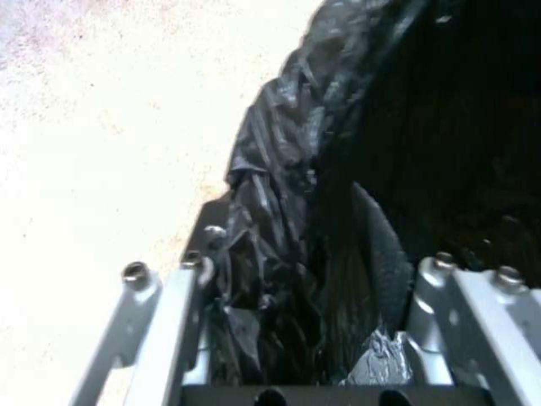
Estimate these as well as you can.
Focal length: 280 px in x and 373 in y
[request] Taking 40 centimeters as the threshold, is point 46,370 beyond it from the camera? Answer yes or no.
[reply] No.
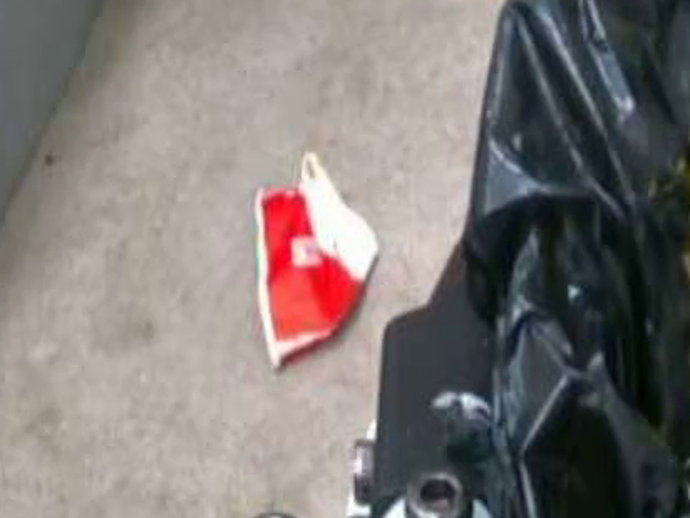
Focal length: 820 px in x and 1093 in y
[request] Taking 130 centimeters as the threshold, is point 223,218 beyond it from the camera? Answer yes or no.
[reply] No.
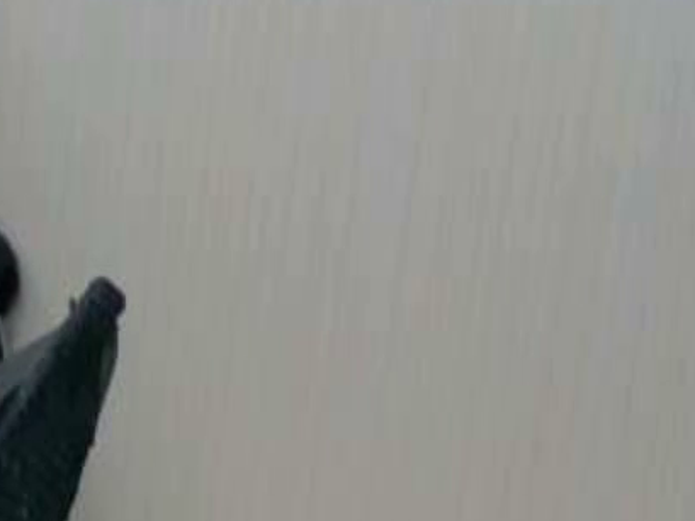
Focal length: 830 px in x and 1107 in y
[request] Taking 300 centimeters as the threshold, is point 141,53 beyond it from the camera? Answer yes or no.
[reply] No.
